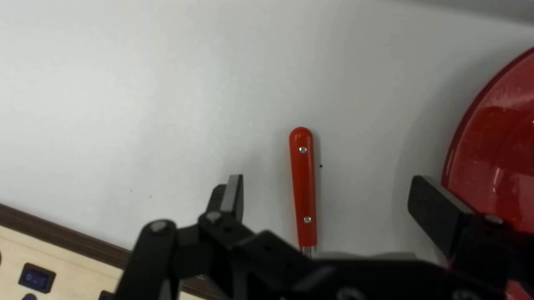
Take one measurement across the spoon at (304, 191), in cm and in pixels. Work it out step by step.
Physical size ≈ 1.6 cm
Opposite edges: (293, 191), (315, 191)
Size in pixels = 315 - 293 = 22 px
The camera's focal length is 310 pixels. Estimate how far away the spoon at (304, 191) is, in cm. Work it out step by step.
Depth = focal length × physical size / size in pixels = 310 × 1.6 / 22 = 22.5 cm
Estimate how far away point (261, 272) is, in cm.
8.6
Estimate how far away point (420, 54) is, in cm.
23.1
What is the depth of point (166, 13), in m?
0.23
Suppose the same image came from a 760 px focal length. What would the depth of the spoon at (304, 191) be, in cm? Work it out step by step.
Depth = focal length × physical size / size in pixels = 760 × 1.6 / 22 = 55.3 cm
